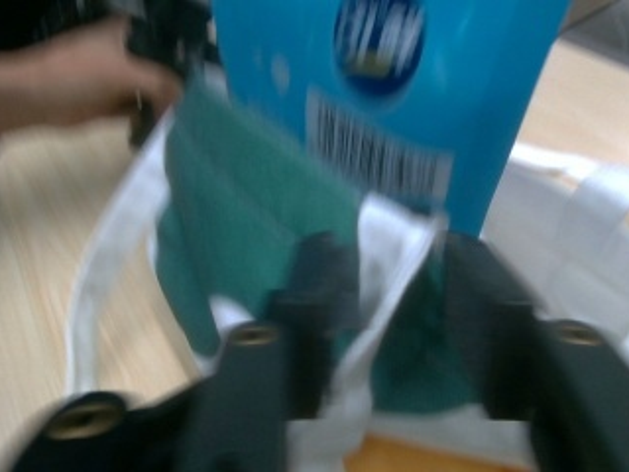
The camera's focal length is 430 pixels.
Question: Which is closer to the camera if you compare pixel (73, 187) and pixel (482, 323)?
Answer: Pixel (482, 323) is closest.

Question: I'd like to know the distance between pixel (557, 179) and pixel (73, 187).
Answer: Close to 15.5 in.

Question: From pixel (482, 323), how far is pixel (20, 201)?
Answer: Somewhere around 15.6 in.

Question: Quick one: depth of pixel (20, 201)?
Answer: The depth is 14.4 in.

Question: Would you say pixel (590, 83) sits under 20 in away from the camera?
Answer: Yes.

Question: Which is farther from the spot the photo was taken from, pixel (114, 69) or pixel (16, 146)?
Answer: Pixel (16, 146) is further.

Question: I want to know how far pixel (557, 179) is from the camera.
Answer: 12.7 in.

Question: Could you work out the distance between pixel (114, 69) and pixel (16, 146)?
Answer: About 6.1 in apart.

